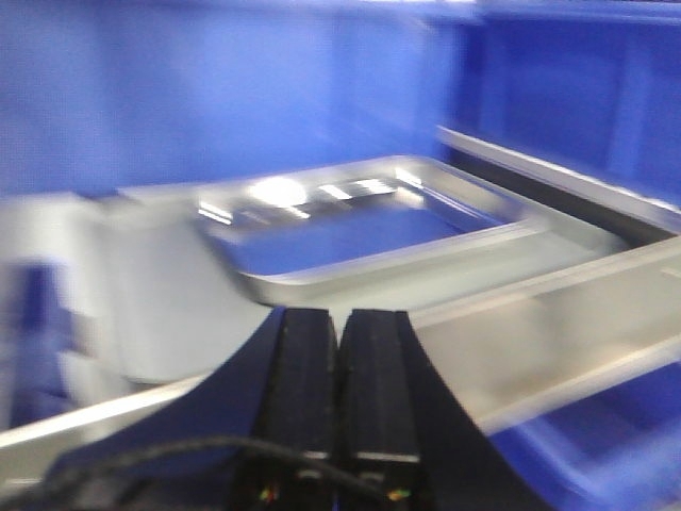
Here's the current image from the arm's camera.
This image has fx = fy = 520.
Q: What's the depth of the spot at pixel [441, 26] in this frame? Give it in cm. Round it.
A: The depth is 53 centimeters.
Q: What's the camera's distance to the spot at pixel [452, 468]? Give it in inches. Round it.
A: Around 3 inches.
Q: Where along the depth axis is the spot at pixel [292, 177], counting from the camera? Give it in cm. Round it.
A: Its depth is about 49 centimeters.
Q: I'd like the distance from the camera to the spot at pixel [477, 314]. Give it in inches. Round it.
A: It's 11 inches away.
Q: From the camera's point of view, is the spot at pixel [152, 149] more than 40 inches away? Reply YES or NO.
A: NO
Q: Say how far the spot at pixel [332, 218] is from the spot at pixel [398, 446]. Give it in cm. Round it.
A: Somewhere around 39 centimeters.
